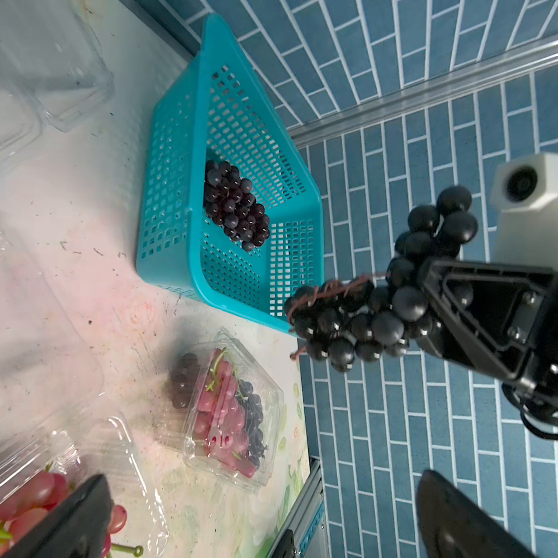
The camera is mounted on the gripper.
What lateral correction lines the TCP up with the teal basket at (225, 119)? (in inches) left: 1.9 inches
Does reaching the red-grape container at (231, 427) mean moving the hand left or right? left
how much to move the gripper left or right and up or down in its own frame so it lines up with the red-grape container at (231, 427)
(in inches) left: 1.4 inches, down: 6.9 inches
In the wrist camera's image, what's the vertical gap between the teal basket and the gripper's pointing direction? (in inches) up: 3.8 inches
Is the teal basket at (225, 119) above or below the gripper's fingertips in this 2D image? above
